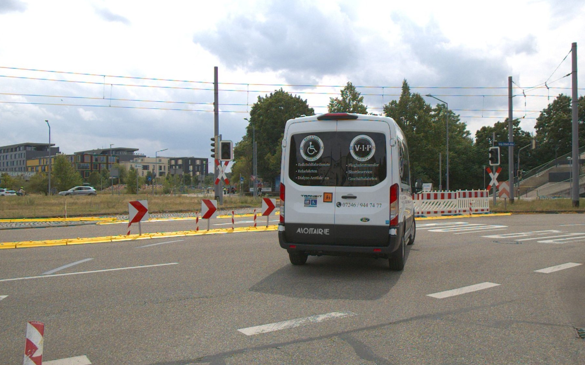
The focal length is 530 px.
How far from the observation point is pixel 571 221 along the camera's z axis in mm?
19466

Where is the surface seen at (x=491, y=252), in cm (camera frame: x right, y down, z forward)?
(417, 140, 1094)

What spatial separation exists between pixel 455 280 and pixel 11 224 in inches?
525

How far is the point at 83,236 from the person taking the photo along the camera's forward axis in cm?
1357

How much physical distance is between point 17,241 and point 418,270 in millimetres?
9301

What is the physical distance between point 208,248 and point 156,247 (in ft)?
3.70

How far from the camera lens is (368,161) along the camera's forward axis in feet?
26.0

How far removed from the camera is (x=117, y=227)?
52.4ft

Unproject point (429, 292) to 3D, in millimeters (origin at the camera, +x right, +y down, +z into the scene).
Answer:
(1885, 1443, 7183)

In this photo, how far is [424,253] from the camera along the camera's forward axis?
35.3ft

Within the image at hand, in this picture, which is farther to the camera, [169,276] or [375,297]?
[169,276]

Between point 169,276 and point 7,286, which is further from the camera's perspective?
point 169,276

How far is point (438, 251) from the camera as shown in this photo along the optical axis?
10.9 meters

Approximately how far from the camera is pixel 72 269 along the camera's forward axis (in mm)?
8632

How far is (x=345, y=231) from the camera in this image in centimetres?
796

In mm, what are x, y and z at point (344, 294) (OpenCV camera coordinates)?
(694, 1437, 7048)

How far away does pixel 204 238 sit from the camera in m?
12.9

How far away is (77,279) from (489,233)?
454 inches

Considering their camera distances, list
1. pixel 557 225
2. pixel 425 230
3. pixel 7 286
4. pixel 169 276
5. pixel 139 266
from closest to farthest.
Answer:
pixel 7 286, pixel 169 276, pixel 139 266, pixel 425 230, pixel 557 225

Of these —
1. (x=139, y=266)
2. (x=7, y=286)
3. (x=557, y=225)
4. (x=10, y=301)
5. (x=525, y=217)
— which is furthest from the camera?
(x=525, y=217)

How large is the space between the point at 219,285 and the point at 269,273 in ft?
3.60

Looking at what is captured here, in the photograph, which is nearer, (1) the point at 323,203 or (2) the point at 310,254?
(1) the point at 323,203

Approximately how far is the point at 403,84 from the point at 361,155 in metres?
52.7
